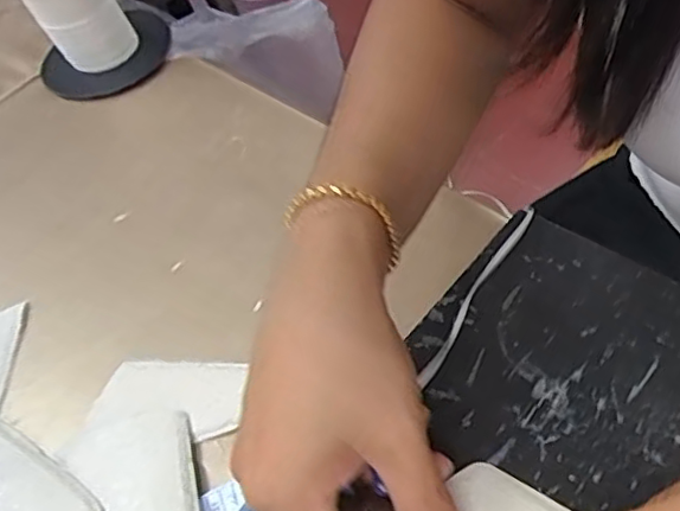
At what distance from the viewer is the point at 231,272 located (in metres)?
0.429

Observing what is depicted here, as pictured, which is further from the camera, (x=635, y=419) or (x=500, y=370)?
(x=500, y=370)

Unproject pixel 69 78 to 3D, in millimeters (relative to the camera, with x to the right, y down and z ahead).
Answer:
(-191, -131, 584)

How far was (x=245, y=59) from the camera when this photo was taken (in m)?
0.626

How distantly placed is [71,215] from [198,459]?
0.210 meters

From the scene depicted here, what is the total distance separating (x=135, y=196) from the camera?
0.490 m

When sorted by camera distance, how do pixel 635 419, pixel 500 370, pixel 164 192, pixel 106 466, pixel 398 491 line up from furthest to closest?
pixel 164 192 → pixel 106 466 → pixel 500 370 → pixel 635 419 → pixel 398 491

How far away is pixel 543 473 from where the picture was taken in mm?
278

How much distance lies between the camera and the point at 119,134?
53.5cm

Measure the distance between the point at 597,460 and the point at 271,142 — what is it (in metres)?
0.300

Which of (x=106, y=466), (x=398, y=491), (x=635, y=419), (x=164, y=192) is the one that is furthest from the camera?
(x=164, y=192)

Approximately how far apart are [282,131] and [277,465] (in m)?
0.289

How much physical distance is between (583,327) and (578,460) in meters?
0.066

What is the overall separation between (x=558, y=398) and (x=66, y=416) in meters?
0.249

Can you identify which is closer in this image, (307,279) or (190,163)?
(307,279)

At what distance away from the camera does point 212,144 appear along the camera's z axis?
0.503 meters

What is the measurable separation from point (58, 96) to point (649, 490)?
497mm

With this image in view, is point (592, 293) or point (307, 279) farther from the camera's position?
point (592, 293)

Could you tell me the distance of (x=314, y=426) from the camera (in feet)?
0.773

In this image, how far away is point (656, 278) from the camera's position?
320 mm

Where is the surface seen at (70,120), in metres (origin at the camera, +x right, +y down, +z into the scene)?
(-0.182, -0.096, 0.556)

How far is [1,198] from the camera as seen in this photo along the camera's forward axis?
522 millimetres

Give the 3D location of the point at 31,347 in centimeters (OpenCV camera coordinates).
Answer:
(-15.8, 5.0, 42.6)
